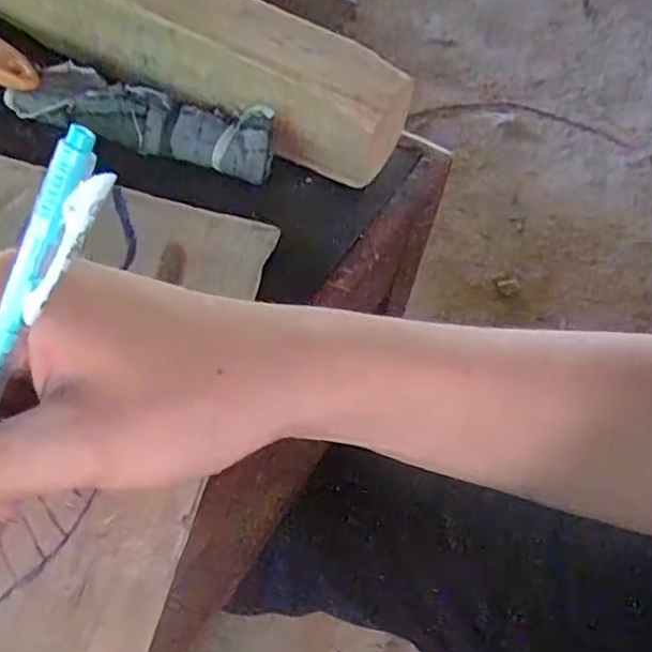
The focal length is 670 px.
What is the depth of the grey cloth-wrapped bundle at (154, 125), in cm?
32.5
